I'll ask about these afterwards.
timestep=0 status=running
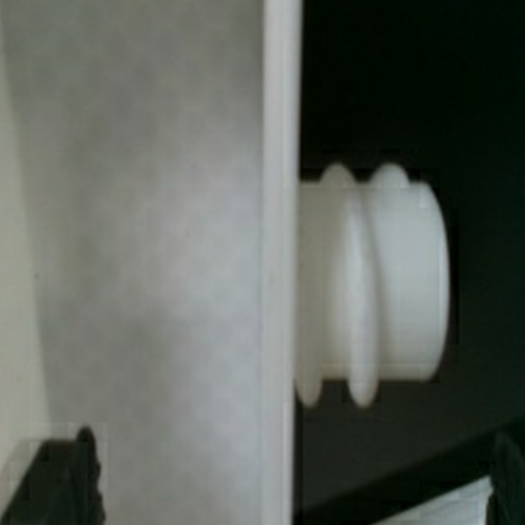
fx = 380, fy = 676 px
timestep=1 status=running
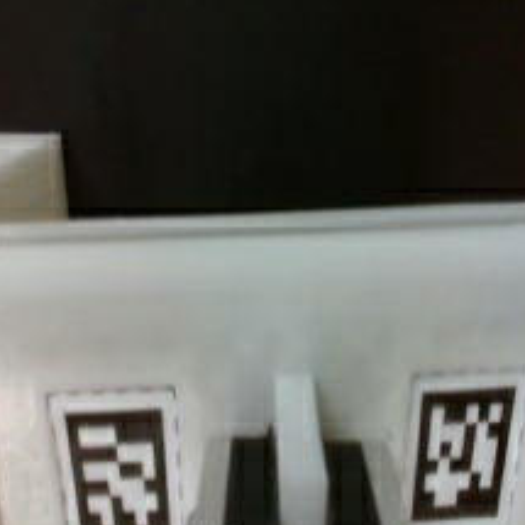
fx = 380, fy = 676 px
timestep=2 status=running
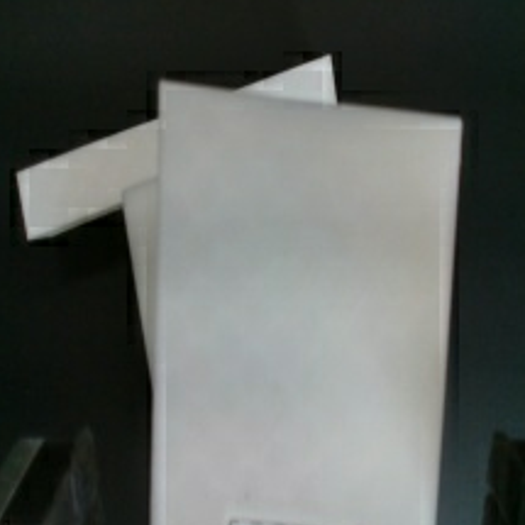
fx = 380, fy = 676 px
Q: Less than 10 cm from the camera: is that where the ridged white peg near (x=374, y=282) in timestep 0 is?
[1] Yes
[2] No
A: [1] Yes
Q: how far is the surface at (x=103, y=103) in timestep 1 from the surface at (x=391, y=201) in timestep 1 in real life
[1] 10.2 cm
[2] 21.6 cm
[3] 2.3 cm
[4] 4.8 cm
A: [1] 10.2 cm
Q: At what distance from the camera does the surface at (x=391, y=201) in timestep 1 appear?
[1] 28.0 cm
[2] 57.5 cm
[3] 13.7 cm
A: [3] 13.7 cm
